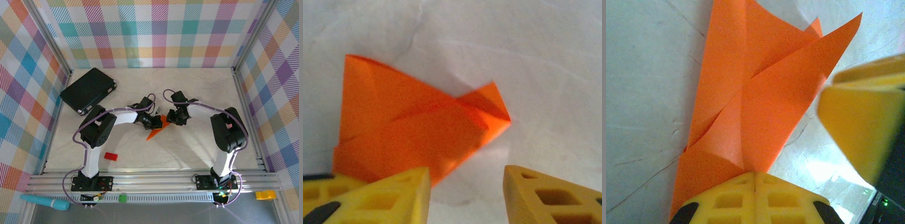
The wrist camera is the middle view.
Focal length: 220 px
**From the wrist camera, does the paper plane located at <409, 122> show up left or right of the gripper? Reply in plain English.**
Measured against the claw, the paper plane located at <409, 122> lies left.

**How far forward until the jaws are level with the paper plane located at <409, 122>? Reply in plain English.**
Projected onto the approach axis, the distance from the fingertips to the paper plane located at <409, 122> comes to 0.020 m.

